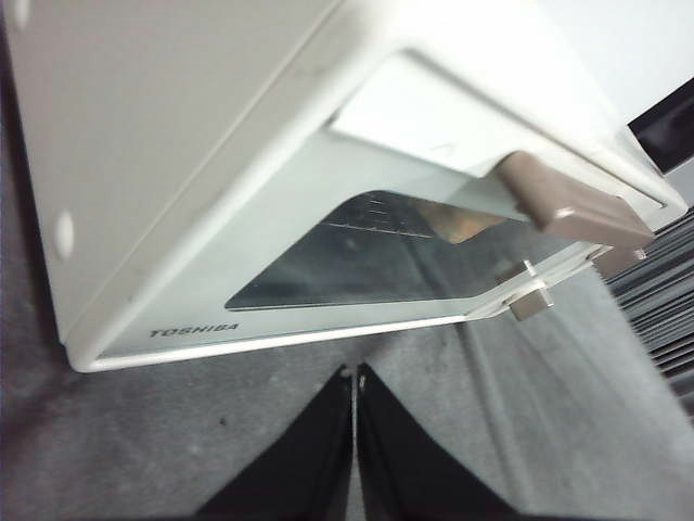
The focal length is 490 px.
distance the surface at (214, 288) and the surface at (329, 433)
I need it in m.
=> 0.107
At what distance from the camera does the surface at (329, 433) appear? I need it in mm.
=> 85
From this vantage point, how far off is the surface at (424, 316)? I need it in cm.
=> 36.8
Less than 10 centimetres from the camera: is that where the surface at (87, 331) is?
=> No.
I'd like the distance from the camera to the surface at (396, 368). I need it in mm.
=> 376
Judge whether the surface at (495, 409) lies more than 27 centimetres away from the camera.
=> Yes.
